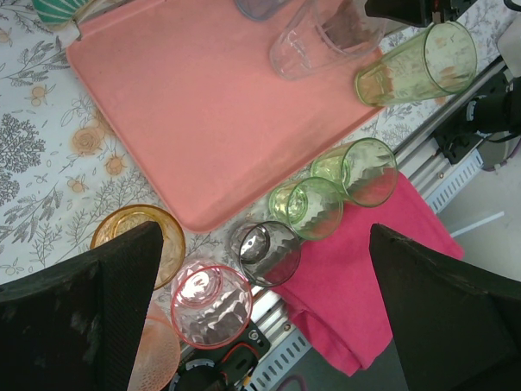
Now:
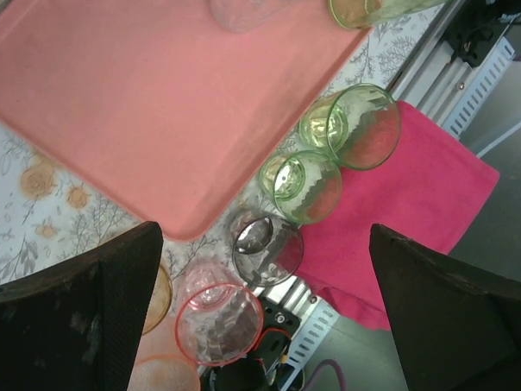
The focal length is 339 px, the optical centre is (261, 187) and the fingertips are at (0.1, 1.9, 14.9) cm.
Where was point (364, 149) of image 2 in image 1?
[363, 195]
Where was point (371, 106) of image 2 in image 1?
[375, 162]
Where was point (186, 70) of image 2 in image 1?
[237, 93]
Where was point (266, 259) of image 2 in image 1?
[259, 270]
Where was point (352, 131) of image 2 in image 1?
[353, 182]
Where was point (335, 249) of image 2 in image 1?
[321, 276]
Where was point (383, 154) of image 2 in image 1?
[380, 199]
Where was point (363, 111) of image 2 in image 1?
[366, 167]
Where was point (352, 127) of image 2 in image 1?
[354, 179]
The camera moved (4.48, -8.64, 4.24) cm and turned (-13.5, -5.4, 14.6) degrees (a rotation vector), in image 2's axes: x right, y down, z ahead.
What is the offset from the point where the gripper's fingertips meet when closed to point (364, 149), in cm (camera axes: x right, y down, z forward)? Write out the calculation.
Same point in image 1: (363, 195)
Lens distortion: small
With the camera's turn undone = (363, 195) rotated by (13.5, 5.4, -14.6) degrees = (391, 81)
Shift in y = 81 - 149 = -68 px
Pixels from centre = 81 - 187 = -106 px
Depth = (focal length × move down - pixels from centre × move ahead) / shift = (339 × (-8.64) - (-106) × 4.24) / (-68) = (-2928.96 - (-449.44)) / (-68) = -2479.52 / (-68) = 36.5 cm
Right of the camera = (x - centre x) × depth / focal length = (364 - 261) × 36.5 / 339 = 11.1 cm
Down from the camera = (y - centre y) × depth / focal length = (149 - 187) × 36.5 / 339 = -4.1 cm
From the fingertips = (right, down, depth) - fingertips = (11.1, -4.1, 36.5) - (0.1, 1.9, 14.9) = (11.0, -6.0, 21.6) cm
Between the fingers? no
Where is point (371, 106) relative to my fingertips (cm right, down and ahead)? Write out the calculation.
Same point in image 1: (375, 162)
Lens distortion: small
With the camera's turn undone = (375, 162) rotated by (13.5, 5.4, -14.6) degrees = (398, 41)
Shift in y = 41 - 106 = -65 px
Pixels from centre = 41 - 187 = -146 px
Depth = (focal length × move down - pixels from centre × move ahead) / shift = (339 × (-8.64) - (-146) × 4.24) / (-65) = (-2928.96 - (-619.04)) / (-65) = -2309.92 / (-65) = 35.5 cm
Right of the camera = (x - centre x) × depth / focal length = (371 - 261) × 35.5 / 339 = 11.5 cm
Down from the camera = (y - centre y) × depth / focal length = (106 - 187) × 35.5 / 339 = -8.5 cm
From the fingertips = (right, down, depth) - fingertips = (11.5, -8.5, 35.5) - (0.1, 1.9, 14.9) = (11.4, -10.4, 20.6) cm
Between the fingers? no
